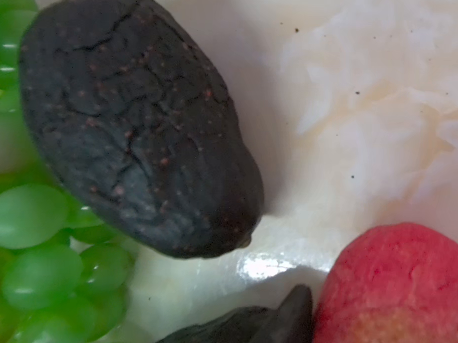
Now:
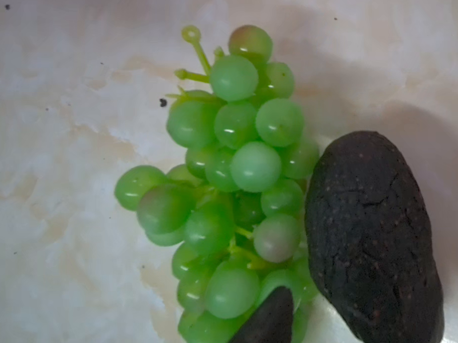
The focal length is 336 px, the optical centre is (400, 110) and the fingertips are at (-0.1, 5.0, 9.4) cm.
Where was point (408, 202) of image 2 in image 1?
[149, 46]
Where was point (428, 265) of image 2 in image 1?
[194, 121]
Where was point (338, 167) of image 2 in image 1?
[40, 20]
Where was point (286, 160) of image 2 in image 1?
out of view
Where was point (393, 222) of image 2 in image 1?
[117, 68]
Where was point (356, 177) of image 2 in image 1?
[57, 22]
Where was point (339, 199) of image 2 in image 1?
[34, 53]
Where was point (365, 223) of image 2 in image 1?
[66, 72]
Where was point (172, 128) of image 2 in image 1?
out of view
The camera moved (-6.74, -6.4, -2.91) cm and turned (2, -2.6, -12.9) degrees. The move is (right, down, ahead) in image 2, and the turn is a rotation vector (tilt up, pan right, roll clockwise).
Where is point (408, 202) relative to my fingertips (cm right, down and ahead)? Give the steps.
In image 1: (149, 46)
Lens distortion: small
Without the rotation = (149, 46) rotated by (-2, 2.6, 12.9) degrees = (192, 9)
Shift in x = 192 − 408 = -216 px
Pixels from centre = 192 − 400 = -208 px
Depth = (focal length × move right − pixels from centre × move ahead) / shift = (336 × (-6.74) − (-208) × (-2.91)) / (-216) = (-2264.64 − 605.28) / (-216) = -2869.92 / (-216) = 13.3 cm
Right of the camera ≈ 0.3 cm
Down from the camera ≈ 3.4 cm
From the fingertips = (right, down, depth) − fingertips = (0.3, 3.4, 13.3) − (-0.1, 5.0, 9.4) = (0.4, -1.6, 3.9) cm
Between the fingers? no
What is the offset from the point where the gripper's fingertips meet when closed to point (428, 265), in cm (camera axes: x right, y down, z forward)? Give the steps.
In image 1: (194, 121)
Lens distortion: small
Without the rotation = (194, 121) rotated by (-2, 2.6, 12.9) degrees = (216, 89)
Shift in x = 216 − 428 = -212 px
Pixels from centre = 216 − 400 = -184 px
Depth = (focal length × move right − pixels from centre × move ahead) / shift = (336 × (-6.74) − (-184) × (-2.91)) / (-212) = (-2264.64 − 535.44) / (-212) = -2800.08 / (-212) = 13.2 cm
Right of the camera ≈ 1.1 cm
Down from the camera ≈ 5.7 cm
From the fingertips = (right, down, depth) − fingertips = (1.1, 5.7, 13.2) − (-0.1, 5.0, 9.4) = (1.2, 0.7, 3.8) cm
Between the fingers? no
